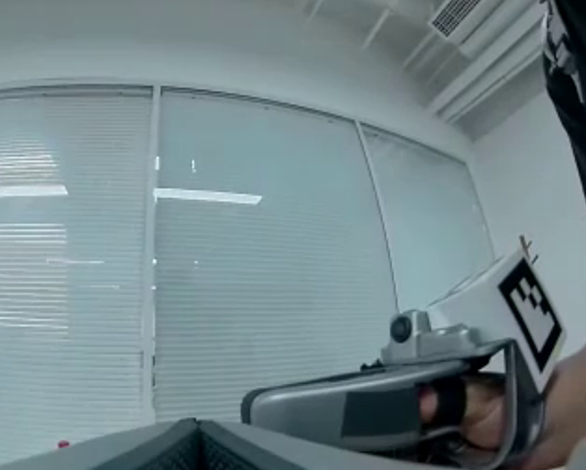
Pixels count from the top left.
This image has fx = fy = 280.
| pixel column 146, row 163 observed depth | 41.1 inches |
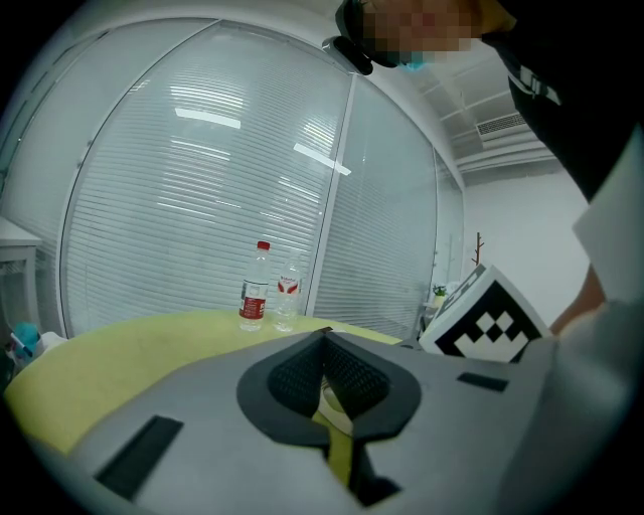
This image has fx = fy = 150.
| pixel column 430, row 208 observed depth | 42.2 inches |
